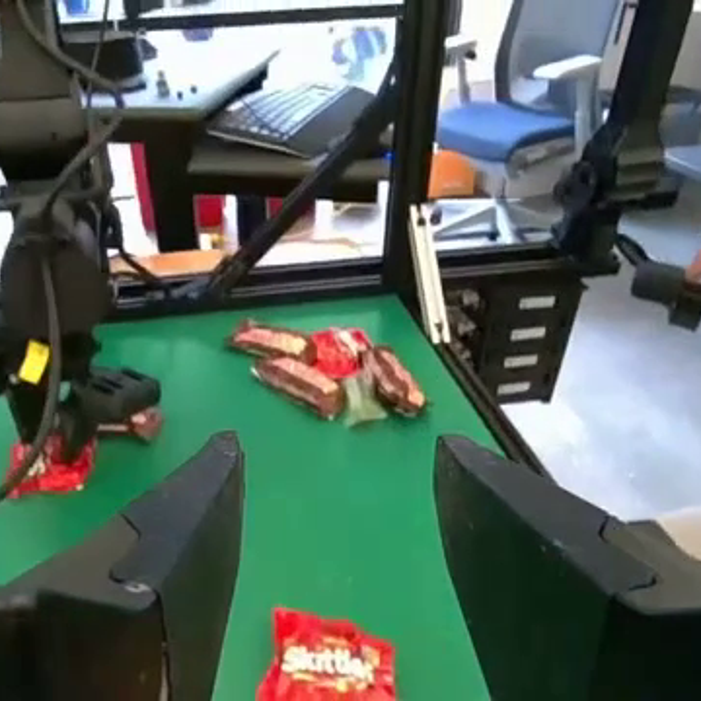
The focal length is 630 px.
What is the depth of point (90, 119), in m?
0.413
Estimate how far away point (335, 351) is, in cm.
62.5
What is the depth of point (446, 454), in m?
0.098
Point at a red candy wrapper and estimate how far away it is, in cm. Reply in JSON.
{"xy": [330, 661], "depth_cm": 35.7}
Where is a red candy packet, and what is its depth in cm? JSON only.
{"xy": [339, 343], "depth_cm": 63.0}
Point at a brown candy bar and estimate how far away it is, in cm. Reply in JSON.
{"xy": [283, 372], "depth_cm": 59.0}
